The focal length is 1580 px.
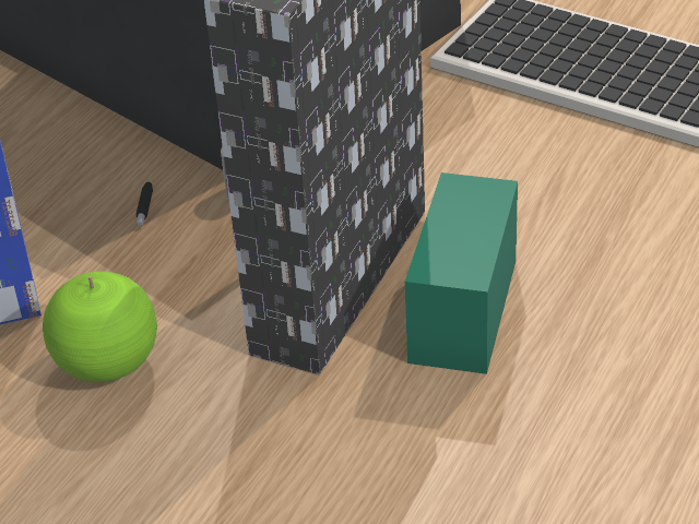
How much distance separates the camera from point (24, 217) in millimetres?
1300

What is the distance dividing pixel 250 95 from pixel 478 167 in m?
0.36

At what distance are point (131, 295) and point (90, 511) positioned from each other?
6.17 inches

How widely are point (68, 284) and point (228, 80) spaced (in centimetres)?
21.9

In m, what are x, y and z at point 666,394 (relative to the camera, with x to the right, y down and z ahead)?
(0.223, 0.093, 1.110)

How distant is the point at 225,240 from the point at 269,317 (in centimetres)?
15.6

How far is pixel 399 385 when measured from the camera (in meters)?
1.13

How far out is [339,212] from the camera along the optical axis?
1.10 m

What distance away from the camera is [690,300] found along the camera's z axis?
3.883 feet

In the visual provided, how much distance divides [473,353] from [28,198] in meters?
0.42

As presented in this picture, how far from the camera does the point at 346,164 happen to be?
1.09 metres

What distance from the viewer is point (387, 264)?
1222 mm

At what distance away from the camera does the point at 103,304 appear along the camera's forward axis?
110.5cm

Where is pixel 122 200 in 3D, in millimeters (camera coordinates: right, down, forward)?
(-187, -51, 1311)

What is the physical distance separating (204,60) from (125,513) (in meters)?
0.39

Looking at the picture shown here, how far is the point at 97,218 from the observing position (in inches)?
50.95

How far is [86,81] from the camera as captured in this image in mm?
1415

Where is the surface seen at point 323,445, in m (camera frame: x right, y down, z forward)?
(-0.018, 0.127, 1.090)
